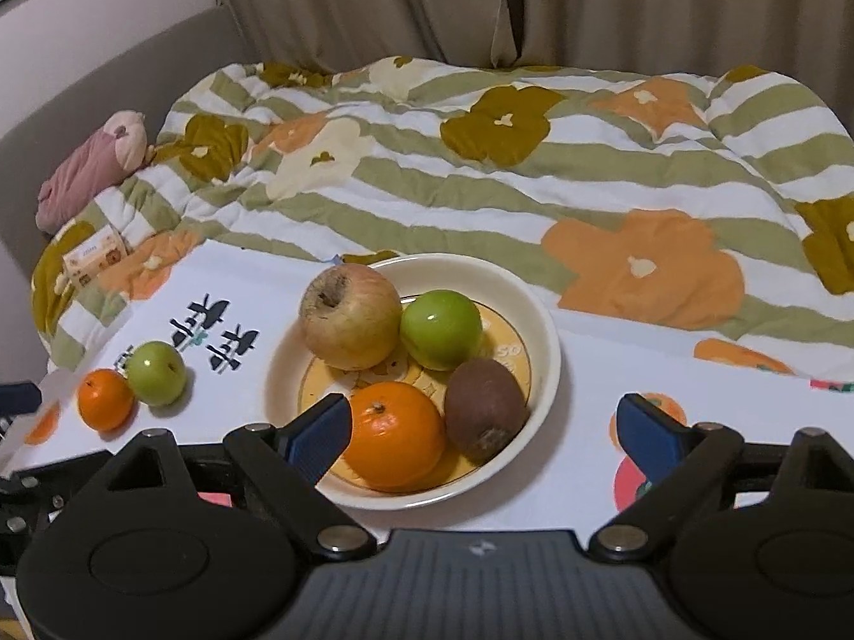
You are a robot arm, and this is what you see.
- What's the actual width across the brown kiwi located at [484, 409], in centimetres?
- Close to 5.1cm.
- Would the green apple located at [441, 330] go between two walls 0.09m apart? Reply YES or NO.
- YES
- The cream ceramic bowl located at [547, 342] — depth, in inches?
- It's roughly 11.5in from the lens.
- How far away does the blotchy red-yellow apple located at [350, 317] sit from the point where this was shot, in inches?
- Looks like 11.3in.
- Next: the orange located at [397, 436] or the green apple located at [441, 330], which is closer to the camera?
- The orange sits closer.
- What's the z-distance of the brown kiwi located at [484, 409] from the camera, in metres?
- 0.249m from the camera.
